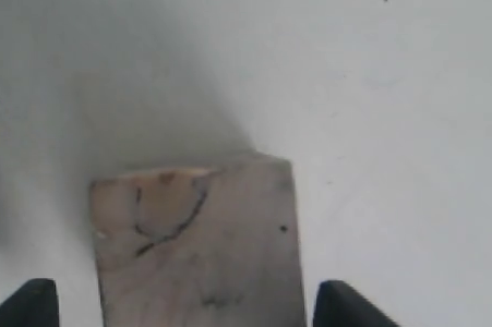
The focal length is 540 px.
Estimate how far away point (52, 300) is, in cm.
11.1
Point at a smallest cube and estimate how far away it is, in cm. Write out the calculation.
Position in the image: (200, 278)
Opposite edges: (99, 281), (299, 256)
Apparent size = sqrt((299 - 99)**2 + (281 - 256)**2) = 202 px
True size ~ 3.8 cm
Depth = focal length * true size / apparent size = 540 * 3.8 / 202 = 10.2 cm
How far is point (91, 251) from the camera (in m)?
0.137
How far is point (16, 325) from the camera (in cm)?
9.4
